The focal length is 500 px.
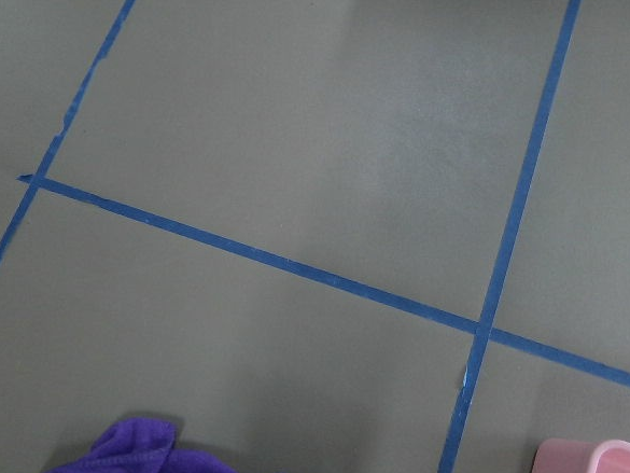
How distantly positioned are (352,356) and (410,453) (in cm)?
8.0

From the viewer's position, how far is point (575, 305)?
1.251ft

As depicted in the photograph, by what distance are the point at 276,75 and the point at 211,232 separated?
15.5cm

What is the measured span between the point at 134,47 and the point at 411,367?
1.256 feet

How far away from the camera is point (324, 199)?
419 mm

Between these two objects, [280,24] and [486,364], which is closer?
[486,364]

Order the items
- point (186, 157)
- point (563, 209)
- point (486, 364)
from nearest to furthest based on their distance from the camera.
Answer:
point (486, 364), point (563, 209), point (186, 157)

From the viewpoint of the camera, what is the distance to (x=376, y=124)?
0.433 meters

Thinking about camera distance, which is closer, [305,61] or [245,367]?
[245,367]

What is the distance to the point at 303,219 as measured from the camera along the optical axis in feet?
1.363

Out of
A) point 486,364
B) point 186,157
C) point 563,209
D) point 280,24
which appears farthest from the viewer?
point 280,24

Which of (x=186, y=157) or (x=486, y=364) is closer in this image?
(x=486, y=364)

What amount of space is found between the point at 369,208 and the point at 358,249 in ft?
0.119

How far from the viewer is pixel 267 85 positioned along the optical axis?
1.479 ft

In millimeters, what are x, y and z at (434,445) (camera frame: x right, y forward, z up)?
(87, 363, -152)

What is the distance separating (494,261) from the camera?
1.295ft

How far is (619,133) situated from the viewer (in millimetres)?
415

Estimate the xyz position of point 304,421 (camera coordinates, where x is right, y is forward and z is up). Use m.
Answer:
(-0.008, 0.374, -0.140)

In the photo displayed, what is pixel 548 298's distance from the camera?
38.4 centimetres

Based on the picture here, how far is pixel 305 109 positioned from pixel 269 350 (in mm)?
211

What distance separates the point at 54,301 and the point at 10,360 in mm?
58

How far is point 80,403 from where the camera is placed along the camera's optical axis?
1.278 ft

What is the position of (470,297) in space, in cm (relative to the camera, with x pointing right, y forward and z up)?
(12.1, 38.9, -4.8)
